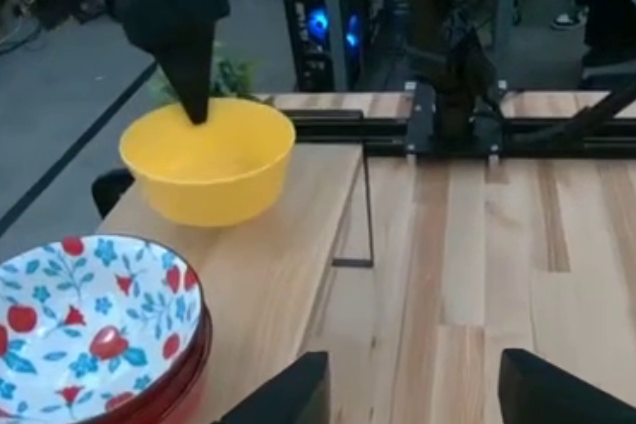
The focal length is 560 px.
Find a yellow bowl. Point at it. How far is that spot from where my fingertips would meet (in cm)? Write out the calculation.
Where the fingertips would meet: at (420, 379), depth ≈ 11.0 cm
Yellow bowl: at (246, 146), depth ≈ 43.4 cm
Forward = object depth - fingertip depth = 43.4 - 11.0 = 32.4 cm
Right of the fingertips ≈ -10.6 cm
Down from the fingertips ≈ -12.5 cm
Distance = sqrt(forward^2 + right^2 + down^2) = sqrt(32.4^2 + (-10.6)^2 + (-12.5)^2) = 36.3 cm
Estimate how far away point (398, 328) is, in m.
0.540
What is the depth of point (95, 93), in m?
3.162
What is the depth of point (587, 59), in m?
2.625
